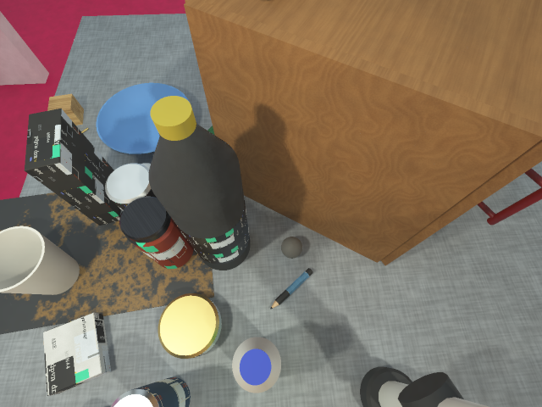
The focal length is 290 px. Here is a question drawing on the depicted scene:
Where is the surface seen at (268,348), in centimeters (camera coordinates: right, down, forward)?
(-0.2, 15.5, 30.9)

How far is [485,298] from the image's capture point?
0.461 metres

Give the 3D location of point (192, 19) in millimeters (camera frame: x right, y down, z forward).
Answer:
(-71, -167, 262)

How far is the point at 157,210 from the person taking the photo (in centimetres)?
36.2

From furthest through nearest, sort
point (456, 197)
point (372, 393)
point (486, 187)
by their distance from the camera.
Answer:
point (372, 393)
point (456, 197)
point (486, 187)

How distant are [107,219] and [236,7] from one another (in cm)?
39.6

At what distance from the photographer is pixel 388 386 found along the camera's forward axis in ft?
1.182

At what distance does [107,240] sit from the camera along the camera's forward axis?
19.31 inches

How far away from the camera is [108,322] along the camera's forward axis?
17.15 inches

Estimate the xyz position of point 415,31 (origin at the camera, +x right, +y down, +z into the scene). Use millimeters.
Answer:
(122, -145, 243)

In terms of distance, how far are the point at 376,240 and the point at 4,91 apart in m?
2.347

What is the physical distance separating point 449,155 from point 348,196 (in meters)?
0.138

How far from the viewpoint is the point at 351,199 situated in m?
0.370

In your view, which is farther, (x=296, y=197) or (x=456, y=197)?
(x=296, y=197)

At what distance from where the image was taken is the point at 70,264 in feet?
1.447

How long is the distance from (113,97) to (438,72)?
1.962ft

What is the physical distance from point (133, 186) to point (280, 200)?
0.220 metres

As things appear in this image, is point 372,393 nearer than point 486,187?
No

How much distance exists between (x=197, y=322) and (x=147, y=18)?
30.86 inches

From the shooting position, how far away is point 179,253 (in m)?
0.425

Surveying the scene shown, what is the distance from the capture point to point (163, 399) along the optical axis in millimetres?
301

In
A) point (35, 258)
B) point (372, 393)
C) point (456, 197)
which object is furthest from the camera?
point (35, 258)
